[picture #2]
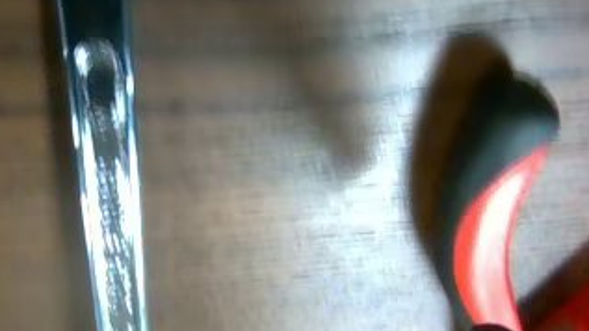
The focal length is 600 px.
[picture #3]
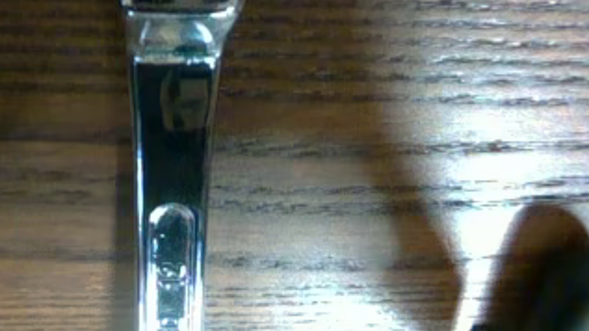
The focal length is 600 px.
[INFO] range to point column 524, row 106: 0.093 m
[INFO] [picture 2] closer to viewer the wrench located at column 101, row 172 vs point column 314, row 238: The wrench located at column 101, row 172
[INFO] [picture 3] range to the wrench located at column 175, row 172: 0.081 m
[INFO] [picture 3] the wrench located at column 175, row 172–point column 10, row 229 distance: 0.028 m
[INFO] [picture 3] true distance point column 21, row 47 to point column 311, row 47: 0.038 m
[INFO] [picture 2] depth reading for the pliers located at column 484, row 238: 0.113 m
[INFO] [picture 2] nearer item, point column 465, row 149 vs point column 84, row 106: Point column 84, row 106
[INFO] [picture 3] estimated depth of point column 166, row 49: 0.072 m
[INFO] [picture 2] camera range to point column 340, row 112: 0.104 m
